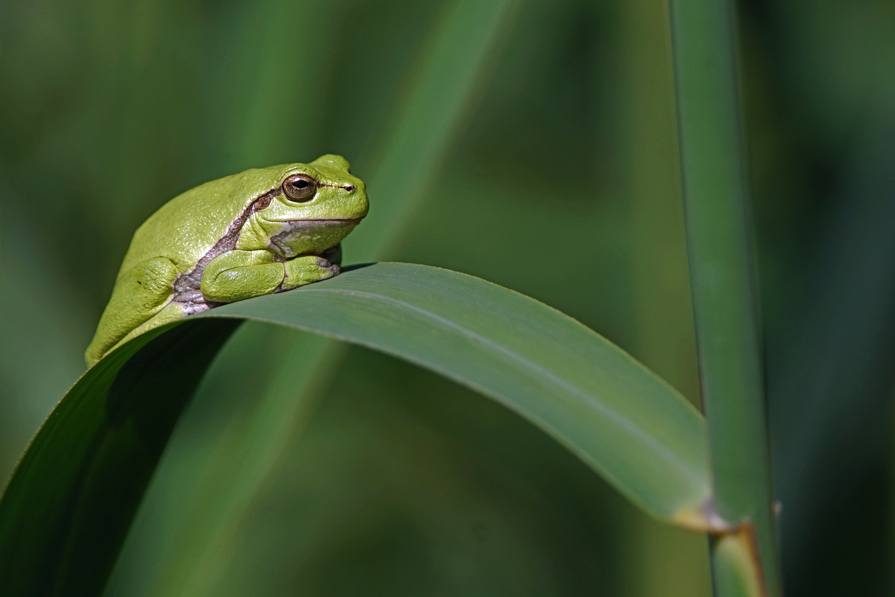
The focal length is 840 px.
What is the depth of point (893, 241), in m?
0.094
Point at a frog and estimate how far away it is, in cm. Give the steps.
Pixel: (232, 245)
Edge pixels: (84, 355), (361, 181)
Size in pixels = sqrt((361 - 84)^2 + (355 - 181)^2) = 327 px
Real size ≈ 4.0 cm
Distance from the camera = focal length * real size / size in pixels = 840 * 4.0 / 327 = 10.3 cm
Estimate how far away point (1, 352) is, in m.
0.112
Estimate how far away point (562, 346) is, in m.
0.062
